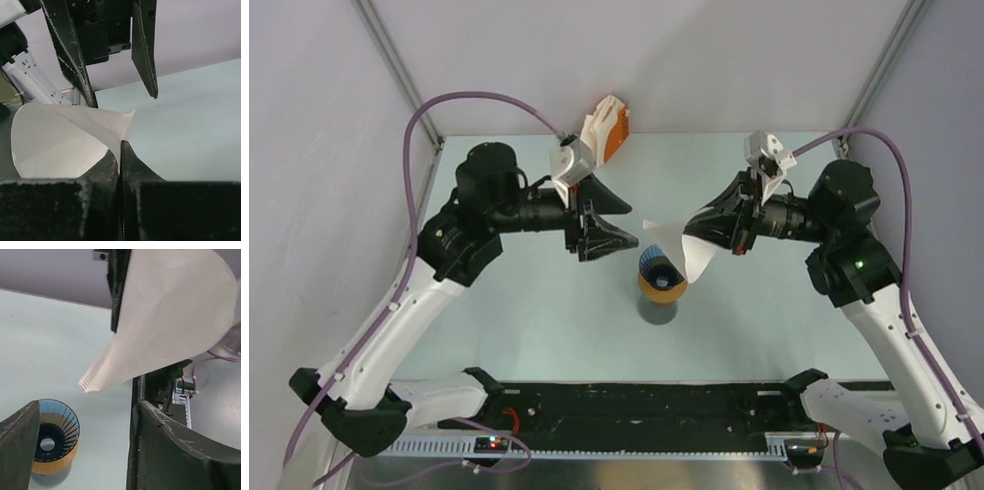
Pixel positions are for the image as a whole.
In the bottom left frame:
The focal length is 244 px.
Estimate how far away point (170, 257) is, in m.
0.143
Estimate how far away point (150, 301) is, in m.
0.148
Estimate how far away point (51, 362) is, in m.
0.654
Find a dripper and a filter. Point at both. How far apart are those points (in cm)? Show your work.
Dripper: at (53, 436), depth ≈ 41.4 cm
Filter: at (173, 312), depth ≈ 14.5 cm
Difference across the image ≈ 18.0 cm
Depth difference = 41.4 - 14.5 = 26.9 cm
Distance = sqrt(difference across the image^2 + depth difference^2) = sqrt(18.0^2 + 26.9^2) = 32.4 cm
